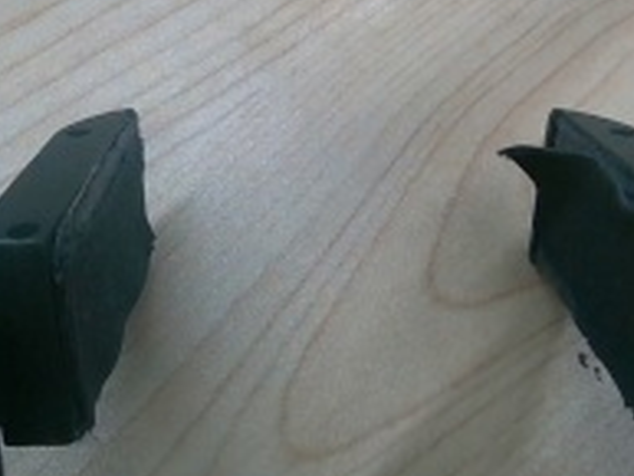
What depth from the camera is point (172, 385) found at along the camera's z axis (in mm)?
104

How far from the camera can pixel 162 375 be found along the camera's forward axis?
4.09 inches

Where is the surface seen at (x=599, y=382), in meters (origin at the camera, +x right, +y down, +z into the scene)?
(0.041, 0.021, 0.106)

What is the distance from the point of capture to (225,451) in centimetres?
10.1

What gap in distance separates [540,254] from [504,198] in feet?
0.037

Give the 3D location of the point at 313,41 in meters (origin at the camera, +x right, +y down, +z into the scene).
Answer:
(-0.001, -0.035, 0.125)

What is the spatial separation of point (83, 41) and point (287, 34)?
0.119ft

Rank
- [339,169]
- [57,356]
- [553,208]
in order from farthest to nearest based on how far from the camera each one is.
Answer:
[339,169]
[553,208]
[57,356]

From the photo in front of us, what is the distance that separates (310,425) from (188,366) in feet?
0.064

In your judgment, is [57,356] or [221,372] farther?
[221,372]

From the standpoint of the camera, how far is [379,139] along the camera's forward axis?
0.119m

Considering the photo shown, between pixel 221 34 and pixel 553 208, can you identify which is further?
pixel 221 34

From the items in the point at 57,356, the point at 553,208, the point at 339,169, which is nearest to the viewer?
the point at 57,356

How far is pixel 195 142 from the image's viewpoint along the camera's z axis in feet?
0.385

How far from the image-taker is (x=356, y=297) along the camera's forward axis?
10.9cm

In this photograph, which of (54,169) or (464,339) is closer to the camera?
(54,169)

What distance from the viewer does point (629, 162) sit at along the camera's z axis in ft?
0.266

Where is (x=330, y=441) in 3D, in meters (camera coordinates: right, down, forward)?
(0.002, 0.028, 0.102)

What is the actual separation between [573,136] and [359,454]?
5.1cm

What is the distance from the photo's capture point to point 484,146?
0.391ft

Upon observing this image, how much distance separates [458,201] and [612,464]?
43 mm

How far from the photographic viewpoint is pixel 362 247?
0.112m
